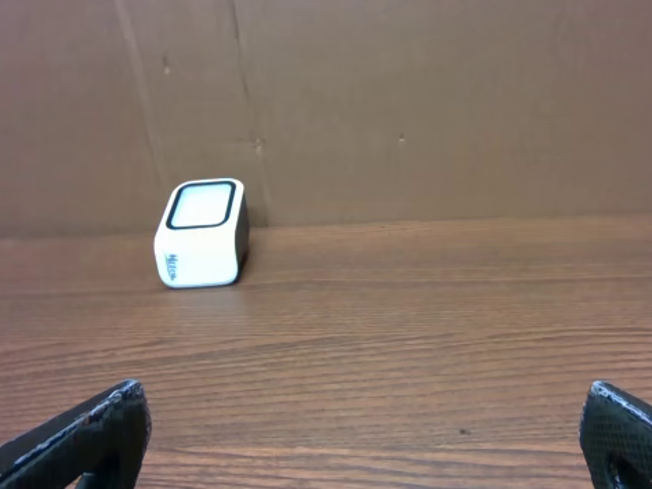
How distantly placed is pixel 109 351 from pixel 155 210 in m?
0.29

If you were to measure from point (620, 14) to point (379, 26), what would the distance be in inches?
11.16

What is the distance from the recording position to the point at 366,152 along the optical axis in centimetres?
60.3

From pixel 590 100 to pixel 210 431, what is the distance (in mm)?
564

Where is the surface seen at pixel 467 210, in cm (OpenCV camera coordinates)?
(20.2, -4.8, 62.2)

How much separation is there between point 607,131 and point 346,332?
43.7cm

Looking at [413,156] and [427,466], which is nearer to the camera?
[427,466]

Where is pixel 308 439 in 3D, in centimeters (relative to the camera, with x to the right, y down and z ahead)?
(-1.1, 13.5, 31.2)

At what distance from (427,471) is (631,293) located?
296 mm

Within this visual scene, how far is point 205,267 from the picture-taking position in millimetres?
507

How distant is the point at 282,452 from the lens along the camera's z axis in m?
0.30

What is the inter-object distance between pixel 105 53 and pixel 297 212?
316 mm

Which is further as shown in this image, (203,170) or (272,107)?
(203,170)

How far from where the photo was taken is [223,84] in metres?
0.59

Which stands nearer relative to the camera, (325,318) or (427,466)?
(427,466)

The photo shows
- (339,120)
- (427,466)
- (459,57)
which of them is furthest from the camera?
(339,120)

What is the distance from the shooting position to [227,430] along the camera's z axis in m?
0.33

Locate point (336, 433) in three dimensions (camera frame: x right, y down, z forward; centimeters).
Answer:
(0.8, 13.2, 31.5)

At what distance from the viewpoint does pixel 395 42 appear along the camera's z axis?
0.54 metres

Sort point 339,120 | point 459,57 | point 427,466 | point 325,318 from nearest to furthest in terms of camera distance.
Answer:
point 427,466 → point 325,318 → point 459,57 → point 339,120

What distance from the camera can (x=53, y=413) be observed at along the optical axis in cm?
36.5

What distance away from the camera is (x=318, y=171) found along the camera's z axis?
623 mm

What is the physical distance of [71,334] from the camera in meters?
0.46
